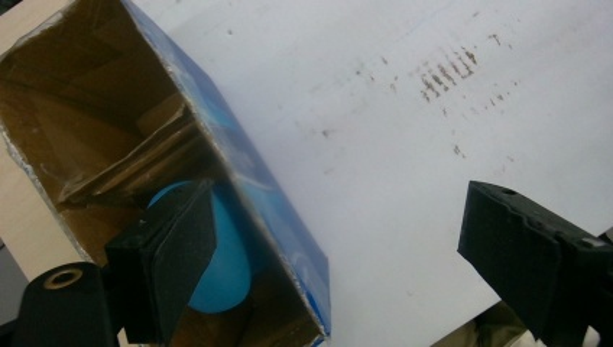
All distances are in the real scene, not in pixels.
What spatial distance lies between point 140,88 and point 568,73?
1.474ft

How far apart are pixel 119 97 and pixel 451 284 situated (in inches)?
15.30

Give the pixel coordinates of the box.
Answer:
(246,166)

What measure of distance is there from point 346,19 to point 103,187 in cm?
28.9

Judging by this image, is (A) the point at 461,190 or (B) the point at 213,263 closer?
(B) the point at 213,263

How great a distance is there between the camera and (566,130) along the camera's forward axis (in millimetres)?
340

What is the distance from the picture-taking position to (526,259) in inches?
2.79

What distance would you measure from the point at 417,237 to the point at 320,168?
130mm

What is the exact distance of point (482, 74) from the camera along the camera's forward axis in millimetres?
342

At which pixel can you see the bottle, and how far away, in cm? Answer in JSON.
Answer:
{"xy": [224, 266], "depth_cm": 17.9}

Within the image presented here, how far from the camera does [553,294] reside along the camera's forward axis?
0.064m

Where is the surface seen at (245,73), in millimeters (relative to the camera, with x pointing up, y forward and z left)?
(112, 347, 68)

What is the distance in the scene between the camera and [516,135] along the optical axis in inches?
13.42

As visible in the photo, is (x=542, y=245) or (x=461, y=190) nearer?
(x=542, y=245)

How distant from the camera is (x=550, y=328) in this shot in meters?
0.066

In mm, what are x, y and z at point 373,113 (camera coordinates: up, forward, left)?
(66, 344, -73)

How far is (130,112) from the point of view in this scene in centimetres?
32.5

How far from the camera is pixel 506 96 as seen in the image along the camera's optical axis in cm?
34.1

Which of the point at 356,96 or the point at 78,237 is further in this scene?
the point at 356,96
